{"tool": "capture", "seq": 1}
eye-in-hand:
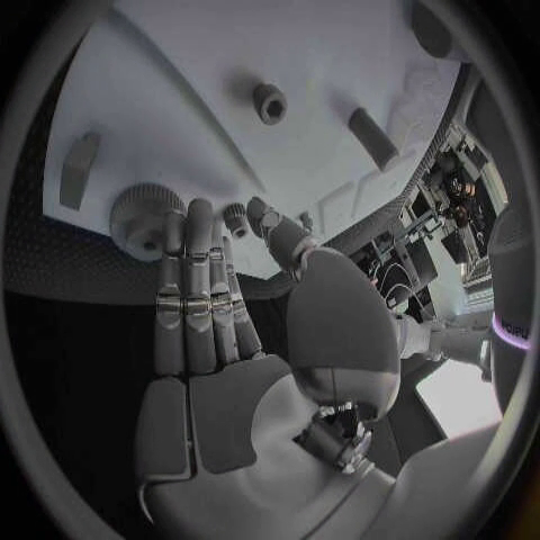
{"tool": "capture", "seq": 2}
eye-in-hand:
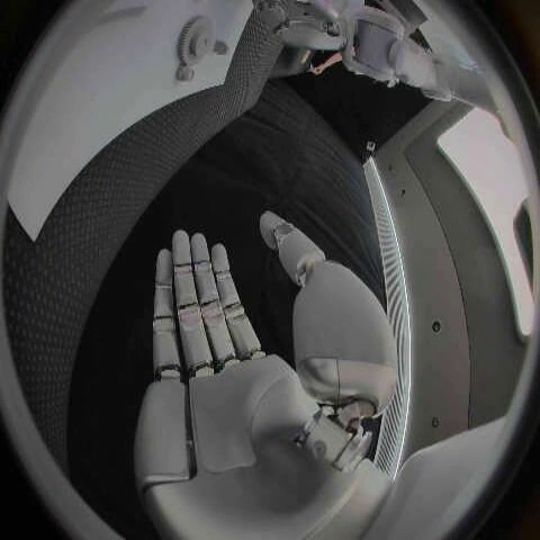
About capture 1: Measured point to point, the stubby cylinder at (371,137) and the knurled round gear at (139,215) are 6.0 in apart.
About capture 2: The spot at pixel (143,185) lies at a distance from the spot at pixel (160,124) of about 3.6 in.
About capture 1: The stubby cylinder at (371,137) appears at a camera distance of 2.7 in.
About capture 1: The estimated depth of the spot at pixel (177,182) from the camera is 3.5 in.
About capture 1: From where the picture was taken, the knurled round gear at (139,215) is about 3.0 in away.
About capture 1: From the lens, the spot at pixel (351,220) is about 11.0 in away.
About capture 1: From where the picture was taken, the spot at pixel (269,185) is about 4.5 in away.
